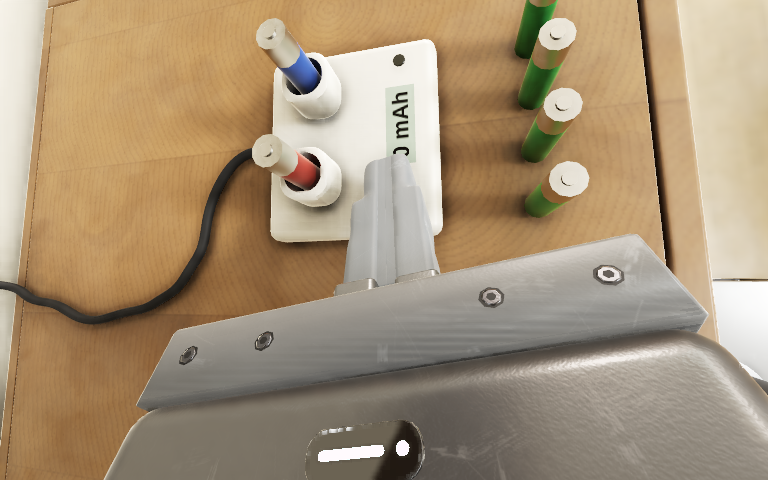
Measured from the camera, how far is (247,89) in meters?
0.22

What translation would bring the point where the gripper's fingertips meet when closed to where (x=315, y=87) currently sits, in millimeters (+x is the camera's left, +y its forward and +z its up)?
(39, 13, 48)

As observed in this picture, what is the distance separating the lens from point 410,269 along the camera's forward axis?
0.09 meters

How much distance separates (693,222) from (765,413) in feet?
0.52

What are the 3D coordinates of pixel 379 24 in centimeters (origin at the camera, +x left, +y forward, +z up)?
(0.3, 20.1, 13.6)

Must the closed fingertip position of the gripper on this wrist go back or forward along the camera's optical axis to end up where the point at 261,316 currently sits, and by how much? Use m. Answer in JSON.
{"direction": "back", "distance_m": 0.073}

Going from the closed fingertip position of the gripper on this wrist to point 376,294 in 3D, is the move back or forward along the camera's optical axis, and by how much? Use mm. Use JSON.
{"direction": "back", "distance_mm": 80}

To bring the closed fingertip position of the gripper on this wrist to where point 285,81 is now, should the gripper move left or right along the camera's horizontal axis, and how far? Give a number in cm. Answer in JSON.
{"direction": "left", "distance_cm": 5.4}

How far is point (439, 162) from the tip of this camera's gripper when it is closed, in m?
0.03

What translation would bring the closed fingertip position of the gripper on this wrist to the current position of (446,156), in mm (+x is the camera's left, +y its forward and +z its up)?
(-33, 31, 17)

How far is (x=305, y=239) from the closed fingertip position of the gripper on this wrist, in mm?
66

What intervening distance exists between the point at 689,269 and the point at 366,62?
196mm

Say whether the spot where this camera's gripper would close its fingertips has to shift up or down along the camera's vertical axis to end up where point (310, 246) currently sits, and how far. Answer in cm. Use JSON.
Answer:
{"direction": "down", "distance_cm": 3.5}

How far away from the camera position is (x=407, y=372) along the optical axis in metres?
0.06

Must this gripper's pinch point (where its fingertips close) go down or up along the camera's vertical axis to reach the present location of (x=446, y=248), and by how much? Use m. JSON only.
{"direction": "down", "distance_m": 0.036}

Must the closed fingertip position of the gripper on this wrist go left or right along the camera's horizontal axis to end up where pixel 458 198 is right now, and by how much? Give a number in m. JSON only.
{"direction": "right", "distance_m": 0.039}

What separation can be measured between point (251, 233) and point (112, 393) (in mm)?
150

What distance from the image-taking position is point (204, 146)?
0.22 meters

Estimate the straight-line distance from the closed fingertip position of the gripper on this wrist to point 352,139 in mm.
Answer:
42

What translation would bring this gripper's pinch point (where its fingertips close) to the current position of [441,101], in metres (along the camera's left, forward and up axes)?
(-0.030, 0.035, 0.050)
